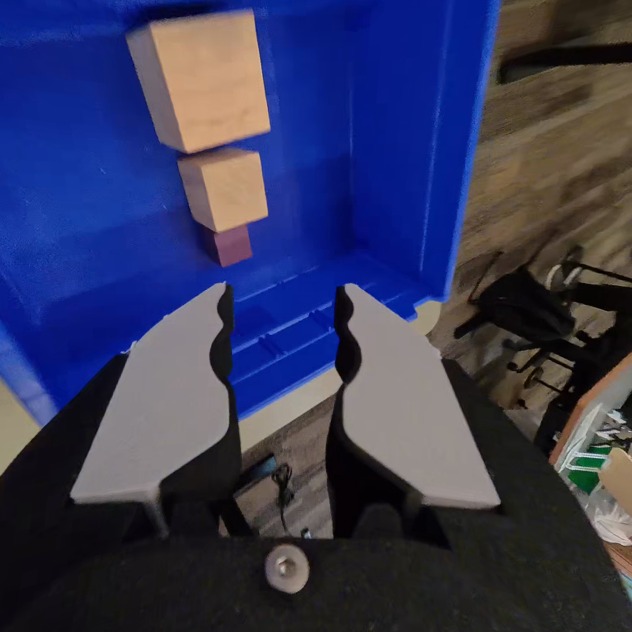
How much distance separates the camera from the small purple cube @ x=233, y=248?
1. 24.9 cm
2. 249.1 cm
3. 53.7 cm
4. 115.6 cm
1
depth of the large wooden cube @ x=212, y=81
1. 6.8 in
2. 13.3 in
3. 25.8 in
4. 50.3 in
1
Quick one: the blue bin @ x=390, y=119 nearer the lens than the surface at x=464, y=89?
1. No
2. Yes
1
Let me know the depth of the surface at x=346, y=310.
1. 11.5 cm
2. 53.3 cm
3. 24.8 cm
1
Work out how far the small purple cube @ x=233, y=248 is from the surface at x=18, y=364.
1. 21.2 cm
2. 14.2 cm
2
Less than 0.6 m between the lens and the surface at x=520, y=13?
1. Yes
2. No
2
